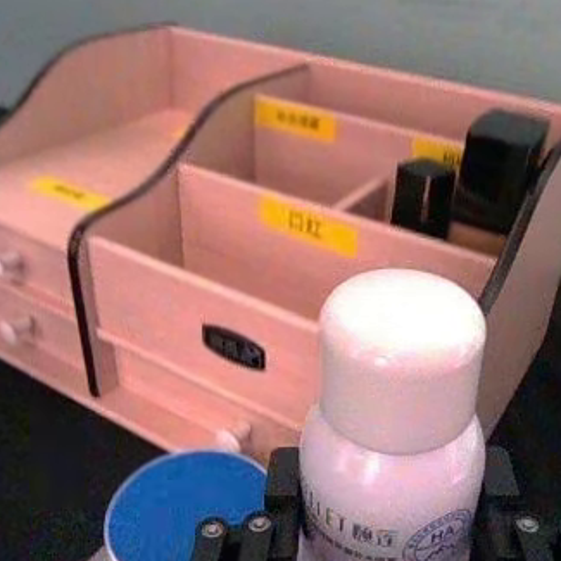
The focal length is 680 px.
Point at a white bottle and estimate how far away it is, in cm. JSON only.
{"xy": [392, 439], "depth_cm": 13.0}
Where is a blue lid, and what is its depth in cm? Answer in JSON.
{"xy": [178, 491], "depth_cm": 21.8}
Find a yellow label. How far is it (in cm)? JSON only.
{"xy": [282, 216], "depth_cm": 29.8}
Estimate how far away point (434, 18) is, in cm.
44.4
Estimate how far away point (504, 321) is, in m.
0.273
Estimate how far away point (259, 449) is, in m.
0.293
